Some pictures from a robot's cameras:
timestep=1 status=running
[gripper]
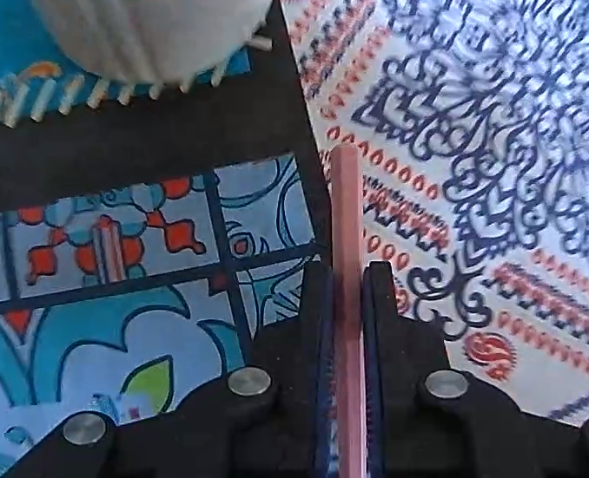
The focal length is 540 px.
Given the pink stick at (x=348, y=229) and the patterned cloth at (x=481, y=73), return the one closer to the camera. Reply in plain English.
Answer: Looks like the pink stick.
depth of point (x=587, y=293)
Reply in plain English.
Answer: Depth: 16.1 cm.
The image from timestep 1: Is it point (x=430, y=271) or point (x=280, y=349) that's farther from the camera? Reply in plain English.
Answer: Point (x=430, y=271) lies farther out.
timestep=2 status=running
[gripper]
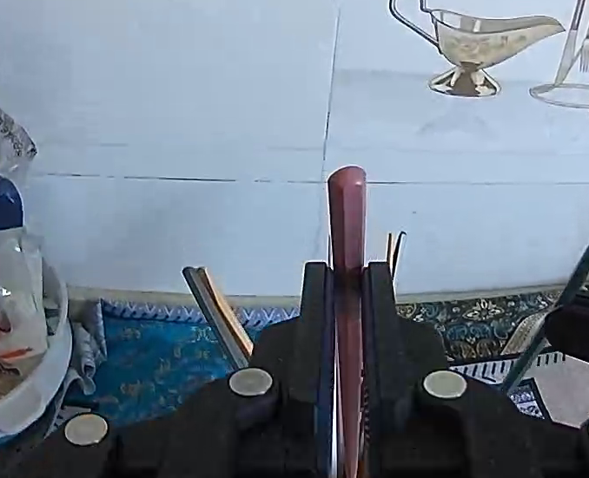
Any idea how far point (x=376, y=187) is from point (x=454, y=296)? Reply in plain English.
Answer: 15.0 cm
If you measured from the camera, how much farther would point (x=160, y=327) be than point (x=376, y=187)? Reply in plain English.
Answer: Around 8.2 cm deeper.
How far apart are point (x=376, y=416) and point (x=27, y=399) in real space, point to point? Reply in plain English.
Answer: approx 34.2 cm
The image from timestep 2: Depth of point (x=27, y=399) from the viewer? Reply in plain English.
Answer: Point (x=27, y=399) sits about 33.7 cm away.
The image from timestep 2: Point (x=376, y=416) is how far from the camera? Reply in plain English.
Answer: I'd say 7.8 cm.
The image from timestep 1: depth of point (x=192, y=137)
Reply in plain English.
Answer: It's roughly 16.1 cm from the lens.
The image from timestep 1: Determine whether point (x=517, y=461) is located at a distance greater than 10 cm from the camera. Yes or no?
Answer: No.
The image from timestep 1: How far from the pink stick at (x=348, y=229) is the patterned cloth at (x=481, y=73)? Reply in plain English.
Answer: About 8.6 cm apart.
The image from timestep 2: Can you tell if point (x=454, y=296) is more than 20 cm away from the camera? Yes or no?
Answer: Yes.
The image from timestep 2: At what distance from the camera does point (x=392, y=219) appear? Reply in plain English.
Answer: I'd say 44.6 cm.
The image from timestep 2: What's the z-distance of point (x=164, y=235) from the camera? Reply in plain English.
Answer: Maybe 44.8 cm.
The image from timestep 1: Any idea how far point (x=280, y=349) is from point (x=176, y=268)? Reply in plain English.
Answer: Somewhere around 6.9 cm.
